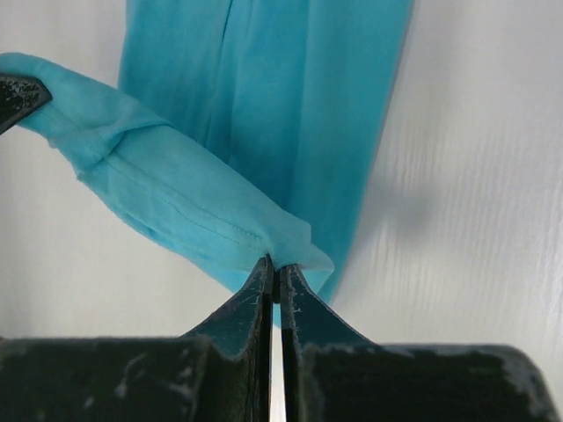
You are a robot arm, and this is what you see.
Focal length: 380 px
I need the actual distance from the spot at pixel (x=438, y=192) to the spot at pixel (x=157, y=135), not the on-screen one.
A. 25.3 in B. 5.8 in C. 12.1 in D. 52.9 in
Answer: B
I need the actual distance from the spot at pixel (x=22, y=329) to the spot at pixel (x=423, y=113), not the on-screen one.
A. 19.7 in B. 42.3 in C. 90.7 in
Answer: A
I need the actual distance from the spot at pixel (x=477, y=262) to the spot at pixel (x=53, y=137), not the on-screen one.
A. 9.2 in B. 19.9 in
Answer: A
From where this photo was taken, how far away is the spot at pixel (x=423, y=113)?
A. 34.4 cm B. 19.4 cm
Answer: B
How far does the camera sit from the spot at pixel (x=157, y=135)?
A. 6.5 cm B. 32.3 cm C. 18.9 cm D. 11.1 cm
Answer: C
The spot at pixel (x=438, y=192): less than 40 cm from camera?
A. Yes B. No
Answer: A
